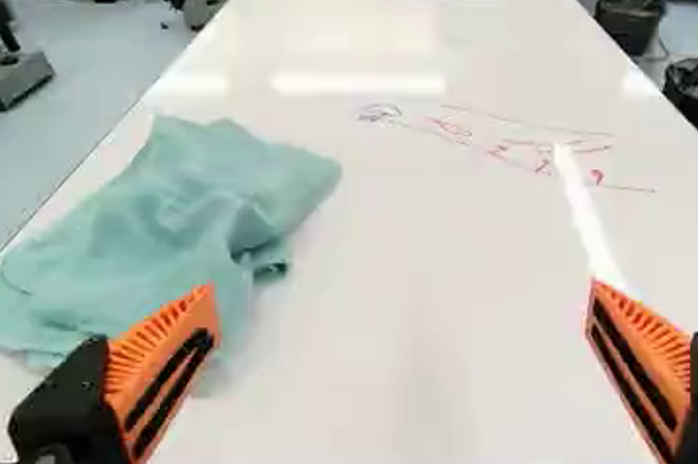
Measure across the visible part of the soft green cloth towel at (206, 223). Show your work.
Physical size ~ 22.6 cm
Opposite edges: (47, 365), (292, 147)
Apparent size = sqrt((292 - 47)**2 + (365 - 147)**2) = 328 px
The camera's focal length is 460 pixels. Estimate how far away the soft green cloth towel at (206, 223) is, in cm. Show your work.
Distance = focal length * physical size / apparent size = 460 * 22.6 / 328 = 31.7 cm
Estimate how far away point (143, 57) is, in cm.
251.9
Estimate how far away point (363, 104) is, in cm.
50.8
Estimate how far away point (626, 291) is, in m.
0.306
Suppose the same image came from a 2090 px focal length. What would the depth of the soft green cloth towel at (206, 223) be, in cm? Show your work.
Distance = focal length * physical size / apparent size = 2090 * 22.6 / 328 = 144.0 cm
